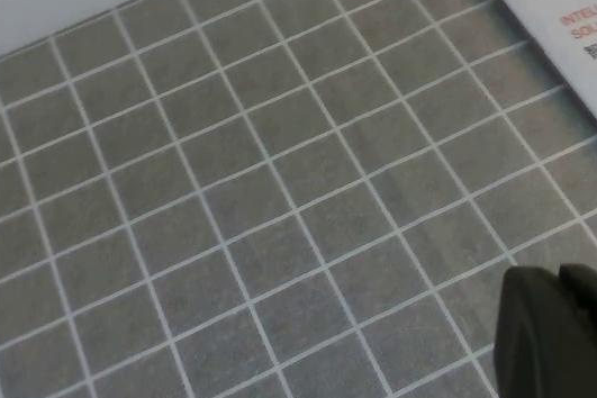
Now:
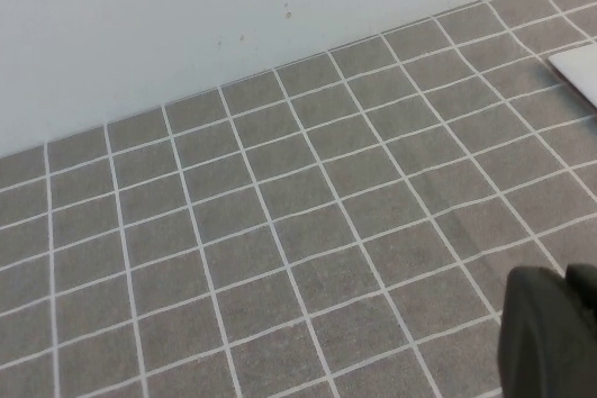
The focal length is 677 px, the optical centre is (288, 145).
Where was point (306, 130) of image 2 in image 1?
[224, 69]
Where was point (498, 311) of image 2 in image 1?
[435, 287]
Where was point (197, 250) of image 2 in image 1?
[124, 228]
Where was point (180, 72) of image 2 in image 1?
out of view
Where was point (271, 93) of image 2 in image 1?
[177, 19]
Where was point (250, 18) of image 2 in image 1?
out of view
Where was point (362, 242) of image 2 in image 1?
[298, 211]
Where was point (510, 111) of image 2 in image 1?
[441, 39]
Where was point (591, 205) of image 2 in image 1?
[525, 156]
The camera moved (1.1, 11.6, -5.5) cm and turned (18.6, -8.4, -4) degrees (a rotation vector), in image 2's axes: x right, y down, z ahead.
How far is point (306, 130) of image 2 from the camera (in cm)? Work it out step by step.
Match in image 1: (224, 69)
Lens distortion: small
With the camera's turn undone = (224, 69) rotated by (-18.6, 8.4, 4) degrees = (322, 291)
Disparity in y = 291 − 130 = 161 px
Pixels from centre = 291 − 145 = 146 px
Depth = (focal length × move down − pixels from centre × move ahead) / disparity = (677 × 11.6 − 146 × (-5.5)) / 161 = (7853.2 − (-803)) / 161 = 8656.2 / 161 = 53.8 cm
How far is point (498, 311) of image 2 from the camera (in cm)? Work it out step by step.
Match in image 1: (435, 287)
Lens distortion: small
With the camera's turn undone = (435, 287) rotated by (-18.6, 8.4, 4) degrees = (552, 574)
Disparity in y = 574 − 311 = 263 px
Pixels from centre = 574 − 145 = 429 px
Depth = (focal length × move down − pixels from centre × move ahead) / disparity = (677 × 11.6 − 429 × (-5.5)) / 263 = (7853.2 − (-2359.5)) / 263 = 10212.7 / 263 = 38.8 cm
